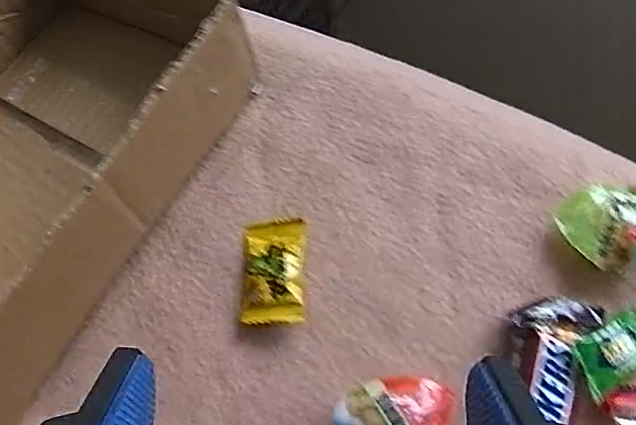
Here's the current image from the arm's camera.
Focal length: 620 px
<question>Planning a pinch grasp: is the yellow candy narrower than the 3.7cm finger gap? Answer yes or no.</question>
<answer>Yes</answer>
<question>From the pink blanket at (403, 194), how far is the yellow candy at (274, 272)?</question>
<answer>I'd say 6.7cm.</answer>
